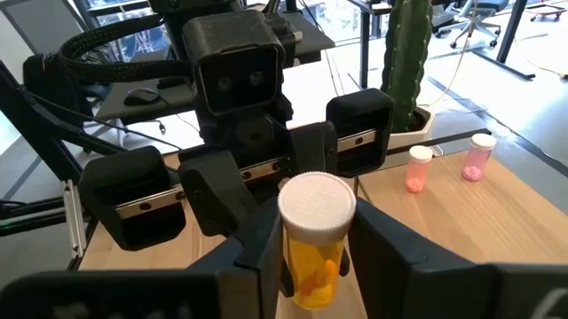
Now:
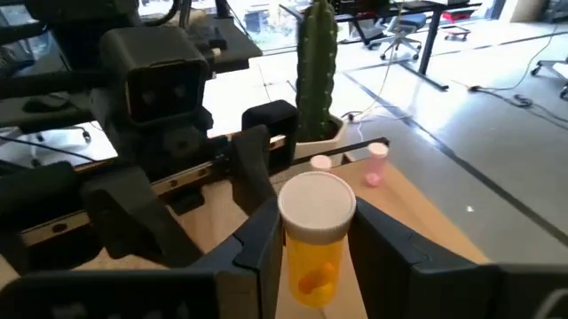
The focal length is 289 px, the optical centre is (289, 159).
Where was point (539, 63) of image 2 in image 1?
out of view
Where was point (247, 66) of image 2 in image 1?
[318, 59]
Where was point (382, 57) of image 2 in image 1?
[453, 45]
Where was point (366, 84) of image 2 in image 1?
[435, 75]
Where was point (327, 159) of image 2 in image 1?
[427, 149]
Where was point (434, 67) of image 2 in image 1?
[516, 54]
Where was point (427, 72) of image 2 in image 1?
[507, 59]
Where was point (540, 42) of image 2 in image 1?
out of view
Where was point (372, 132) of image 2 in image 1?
[441, 126]
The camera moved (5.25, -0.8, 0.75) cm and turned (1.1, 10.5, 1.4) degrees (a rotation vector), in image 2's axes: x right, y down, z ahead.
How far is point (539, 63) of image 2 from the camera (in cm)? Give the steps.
Match in image 1: out of view, so can't triangulate
Estimated depth ≈ 299.8 cm
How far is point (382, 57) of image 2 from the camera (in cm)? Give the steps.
Match in image 1: (453, 45)
Lens distortion: small
Corrected for the turn = (453, 45) rotated by (-1.1, -10.5, -1.4) degrees = (386, 57)
Parallax in x = 386 - 382 = 4 px, too small to triangulate
Estimated depth ≈ 350.5 cm
